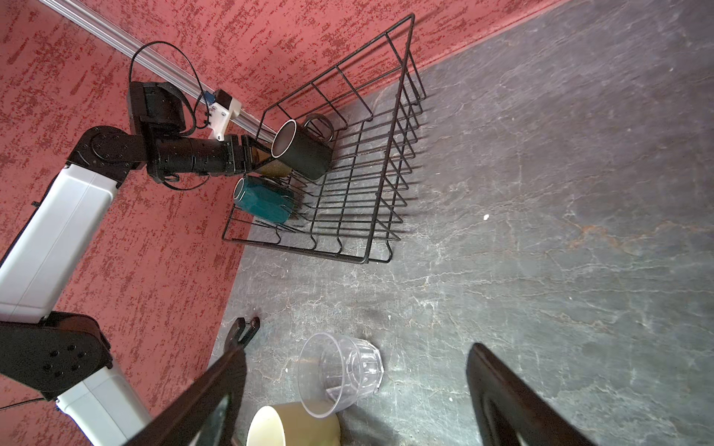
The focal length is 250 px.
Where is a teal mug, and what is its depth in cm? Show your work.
Position in the image: (264, 199)
Endpoints: (256, 216), (271, 181)
Size in the image = √((271 - 256)² + (216 - 181)²) = 38 px
Actual size ≈ 7.9 cm
Distance = focal length × actual size / size in the image = 250 × 7.9 / 38 = 52.0 cm
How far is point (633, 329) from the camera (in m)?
0.210
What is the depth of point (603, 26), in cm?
29.5
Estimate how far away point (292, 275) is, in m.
0.550
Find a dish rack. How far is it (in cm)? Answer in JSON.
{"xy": [343, 225], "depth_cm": 48.9}
